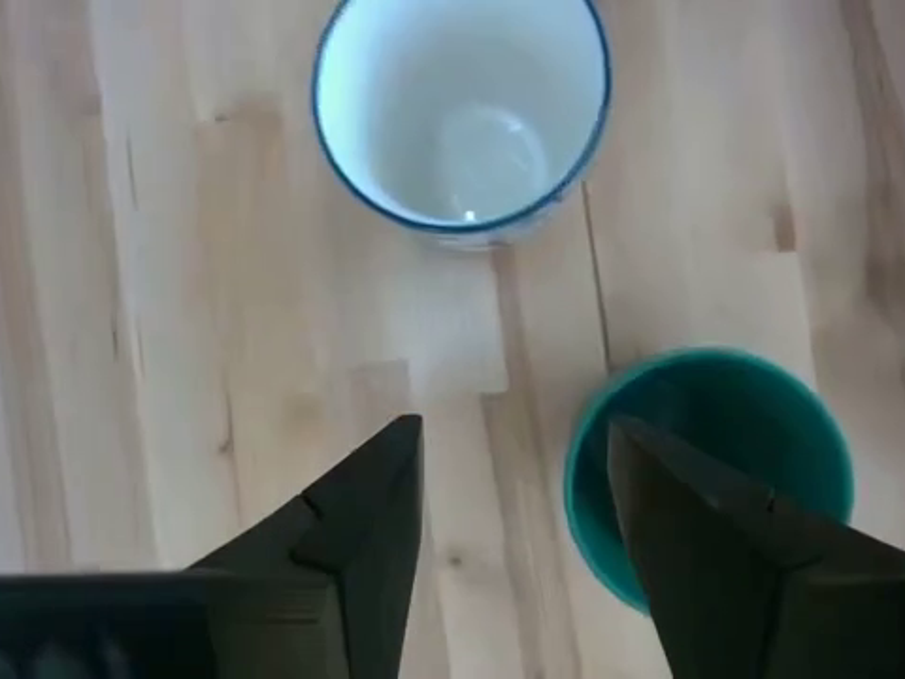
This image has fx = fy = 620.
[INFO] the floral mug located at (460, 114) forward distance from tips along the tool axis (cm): 19.7
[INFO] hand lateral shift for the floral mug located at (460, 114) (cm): left by 1.7
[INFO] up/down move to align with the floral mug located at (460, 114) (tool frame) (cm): up by 5.3
